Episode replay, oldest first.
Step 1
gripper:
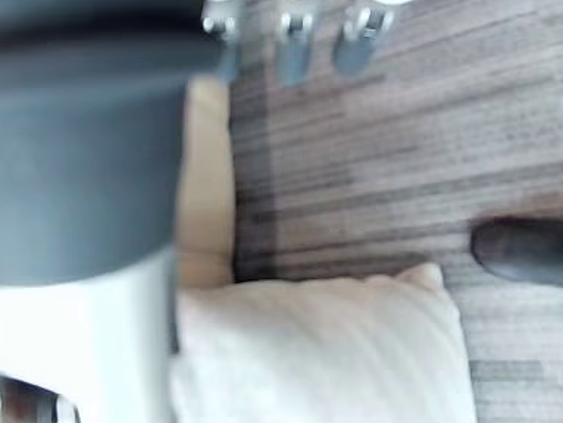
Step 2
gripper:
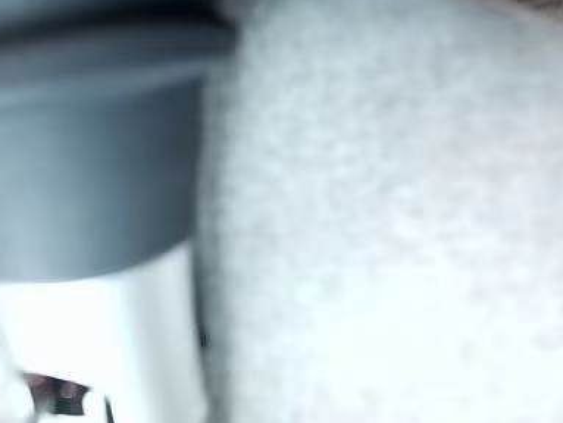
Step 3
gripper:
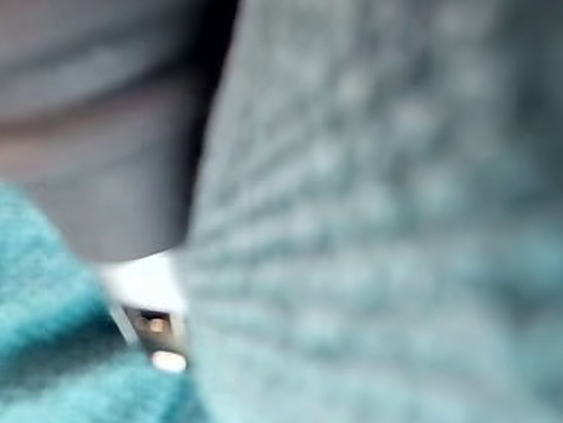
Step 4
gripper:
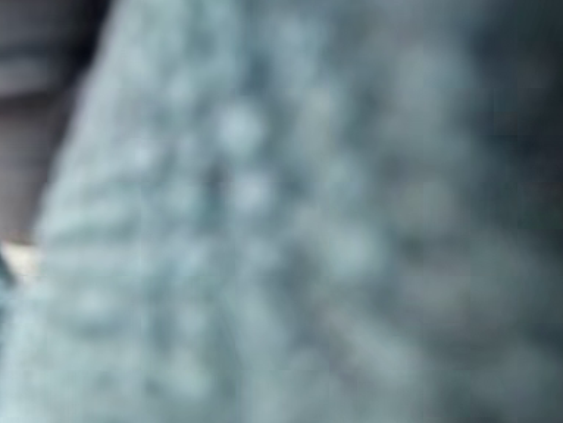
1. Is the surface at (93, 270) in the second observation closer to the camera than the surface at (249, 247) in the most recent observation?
No.
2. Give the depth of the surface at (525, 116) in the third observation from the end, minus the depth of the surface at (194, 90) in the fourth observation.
0.033 m.
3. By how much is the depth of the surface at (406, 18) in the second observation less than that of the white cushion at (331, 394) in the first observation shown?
0.247 m.
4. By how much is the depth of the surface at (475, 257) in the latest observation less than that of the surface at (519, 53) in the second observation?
0.041 m.
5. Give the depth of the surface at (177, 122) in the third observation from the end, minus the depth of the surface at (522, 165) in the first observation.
-0.451 m.
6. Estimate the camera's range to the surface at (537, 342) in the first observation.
0.499 m.
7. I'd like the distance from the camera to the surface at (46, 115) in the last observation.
0.063 m.
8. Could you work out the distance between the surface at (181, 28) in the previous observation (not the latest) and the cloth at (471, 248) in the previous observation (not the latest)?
0.052 m.
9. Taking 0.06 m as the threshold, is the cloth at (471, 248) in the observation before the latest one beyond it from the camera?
No.
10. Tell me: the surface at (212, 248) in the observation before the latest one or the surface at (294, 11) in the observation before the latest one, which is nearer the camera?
The surface at (294, 11) in the observation before the latest one.
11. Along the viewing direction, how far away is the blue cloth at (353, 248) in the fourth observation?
0.044 m.
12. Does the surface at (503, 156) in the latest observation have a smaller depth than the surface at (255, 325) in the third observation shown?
Yes.
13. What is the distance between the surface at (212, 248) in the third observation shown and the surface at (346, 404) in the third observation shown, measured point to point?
0.035 m.
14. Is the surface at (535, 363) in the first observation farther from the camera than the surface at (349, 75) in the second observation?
Yes.
